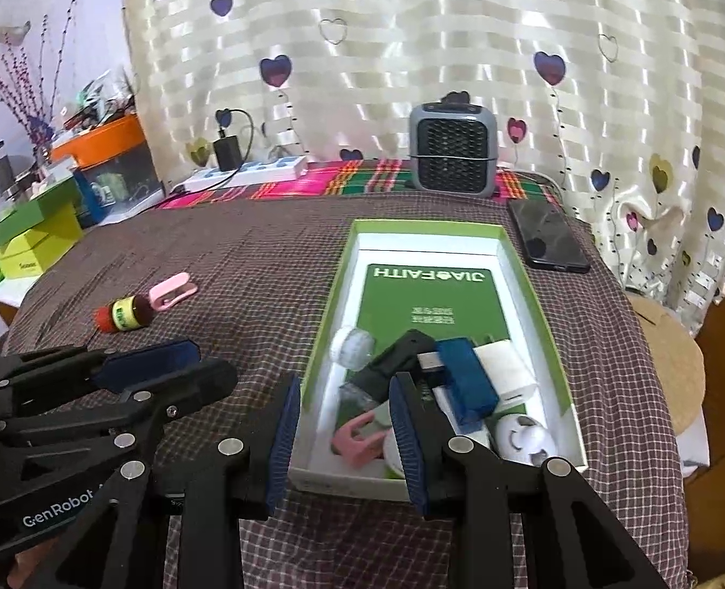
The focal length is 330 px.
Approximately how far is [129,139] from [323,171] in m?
0.404

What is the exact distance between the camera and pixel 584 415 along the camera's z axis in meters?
0.154

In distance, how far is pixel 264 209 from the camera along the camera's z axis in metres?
0.414

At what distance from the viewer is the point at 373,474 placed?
0.143 m

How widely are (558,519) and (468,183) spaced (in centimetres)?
37.5

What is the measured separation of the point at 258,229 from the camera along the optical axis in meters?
0.369

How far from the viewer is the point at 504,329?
217 millimetres

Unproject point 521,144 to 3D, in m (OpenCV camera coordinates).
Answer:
(0.267, -0.248, 0.468)

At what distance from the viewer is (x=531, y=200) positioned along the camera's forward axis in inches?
14.60

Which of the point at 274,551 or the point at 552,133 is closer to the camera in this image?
the point at 274,551

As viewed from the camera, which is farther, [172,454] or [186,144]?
[186,144]

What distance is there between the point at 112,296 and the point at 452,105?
0.444 metres

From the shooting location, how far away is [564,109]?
15.82 inches

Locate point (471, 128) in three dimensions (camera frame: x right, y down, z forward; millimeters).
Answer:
(126, -187, 330)

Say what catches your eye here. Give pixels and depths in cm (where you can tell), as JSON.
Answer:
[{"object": "round clear cap", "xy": [352, 347]}, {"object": "white block", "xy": [506, 369], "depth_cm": 16.7}, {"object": "blue rectangular block", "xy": [468, 380], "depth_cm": 15.9}, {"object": "tabletop", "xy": [236, 261], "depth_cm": 31.8}, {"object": "pink clip", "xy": [359, 444], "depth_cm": 14.2}]

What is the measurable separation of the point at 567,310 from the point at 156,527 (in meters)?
0.275

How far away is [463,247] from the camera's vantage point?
28.5cm

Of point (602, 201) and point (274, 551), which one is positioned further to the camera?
point (602, 201)
